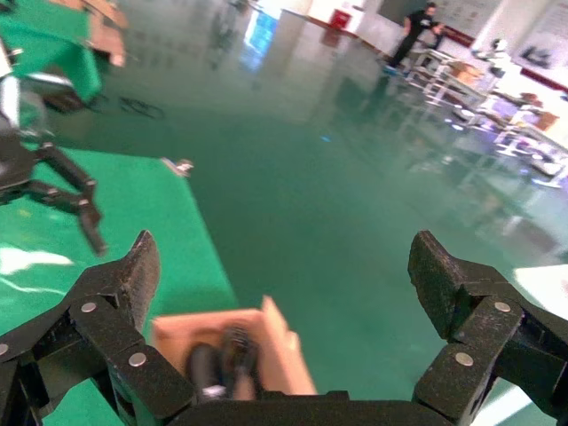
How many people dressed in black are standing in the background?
There is one person dressed in black standing in the background.

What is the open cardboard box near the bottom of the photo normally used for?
Holding or carrying items

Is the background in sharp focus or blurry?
Blurry

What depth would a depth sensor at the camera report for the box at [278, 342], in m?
0.598

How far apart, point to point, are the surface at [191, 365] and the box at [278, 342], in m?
0.137

